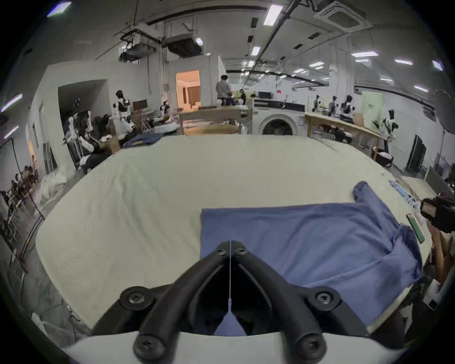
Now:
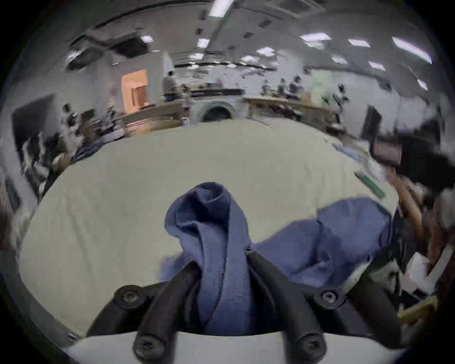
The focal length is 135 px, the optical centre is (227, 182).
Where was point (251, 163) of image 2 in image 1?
[335, 189]
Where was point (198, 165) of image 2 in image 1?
[290, 182]
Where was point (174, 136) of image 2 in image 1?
[248, 143]
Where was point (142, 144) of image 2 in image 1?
[213, 145]
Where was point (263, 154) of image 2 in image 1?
[342, 181]
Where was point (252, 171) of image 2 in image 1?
[338, 197]
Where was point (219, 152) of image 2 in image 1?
[304, 171]
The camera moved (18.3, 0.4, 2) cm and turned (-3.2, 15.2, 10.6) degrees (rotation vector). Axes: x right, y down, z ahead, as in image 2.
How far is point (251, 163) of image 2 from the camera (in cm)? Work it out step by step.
Match in image 1: (335, 189)
Lens distortion: too large to triangulate
Estimated depth ≈ 43.9 cm
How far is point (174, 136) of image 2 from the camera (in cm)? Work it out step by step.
Match in image 1: (248, 143)
Lens distortion: too large to triangulate
Estimated depth ≈ 72.7 cm
